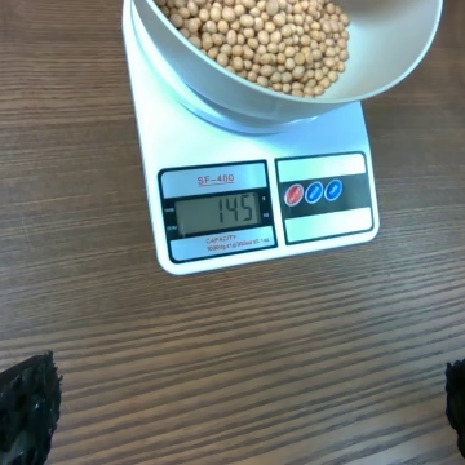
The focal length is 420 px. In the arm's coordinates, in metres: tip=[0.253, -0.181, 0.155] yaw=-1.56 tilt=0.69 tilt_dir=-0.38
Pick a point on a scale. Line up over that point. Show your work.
Scale: at (264, 193)
Going straight down, the gripper lands at: (177, 334)
Error right in the picture ≈ 0.048 m
Error up in the picture ≈ 0.087 m
Picture right, in the arm's axes = (cos(yaw), sin(yaw)) = (cos(-1.56), sin(-1.56)) = (0.011, -1.000)
Picture up, in the arm's axes = (-sin(yaw), cos(yaw)) = (1.000, 0.011)
Move = error right × picture right + error up × picture up = 0.048 × (0.011, -1.000) + 0.087 × (1.000, 0.011) = (0.088, -0.047) m
New position = tip + move = (0.253, -0.181) + (0.088, -0.047) = (0.341, -0.228) m
Distance to move = √(0.088² + (-0.047)²) = 0.100 m
Lined up to begin with (within 0.02 m)? 0.100 ≥ 0.02, so no
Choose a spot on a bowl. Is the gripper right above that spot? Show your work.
Bowl: at (393, 27)
Going straight down, the gripper lands at: (177, 334)
Error right in the picture ≈ 0.108 m
Error up in the picture ≈ 0.178 m
Picture right, in the arm's axes = (cos(yaw), sin(yaw)) = (cos(-1.56), sin(-1.56)) = (0.011, -1.000)
Picture up, in the arm's axes = (-sin(yaw), cos(yaw)) = (1.000, 0.011)
Move = error right × picture right + error up × picture up = 0.108 × (0.011, -1.000) + 0.178 × (1.000, 0.011) = (0.179, -0.106) m
New position = tip + move = (0.253, -0.181) + (0.179, -0.106) = (0.432, -0.287) m
Distance to move = √(0.179² + (-0.106)²) = 0.208 m
Lined up (within 0.02 m)? 0.208 ≥ 0.02, so no
